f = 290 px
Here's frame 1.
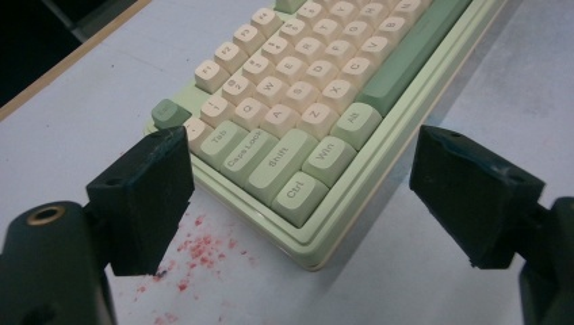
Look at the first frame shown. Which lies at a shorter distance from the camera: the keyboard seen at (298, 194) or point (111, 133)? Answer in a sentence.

The keyboard seen at (298, 194) is in front.

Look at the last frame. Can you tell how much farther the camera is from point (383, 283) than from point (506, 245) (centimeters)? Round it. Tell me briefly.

Around 6 cm deeper.

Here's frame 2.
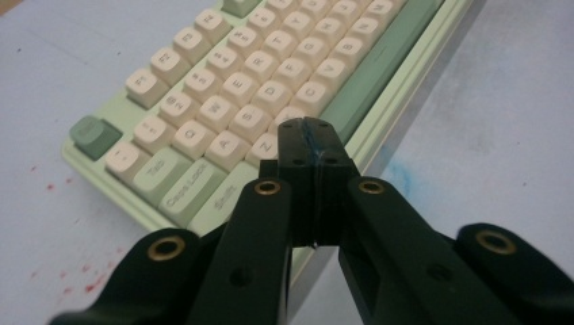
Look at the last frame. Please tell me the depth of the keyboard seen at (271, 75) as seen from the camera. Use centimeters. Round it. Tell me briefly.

16 cm, roughly.

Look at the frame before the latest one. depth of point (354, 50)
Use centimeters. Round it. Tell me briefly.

Somewhere near 17 cm.

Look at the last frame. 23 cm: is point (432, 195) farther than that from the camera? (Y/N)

N.

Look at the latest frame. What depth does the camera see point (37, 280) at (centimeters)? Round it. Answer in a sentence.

It's roughly 15 cm from the lens.

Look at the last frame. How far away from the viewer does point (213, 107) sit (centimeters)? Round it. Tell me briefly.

15 cm.

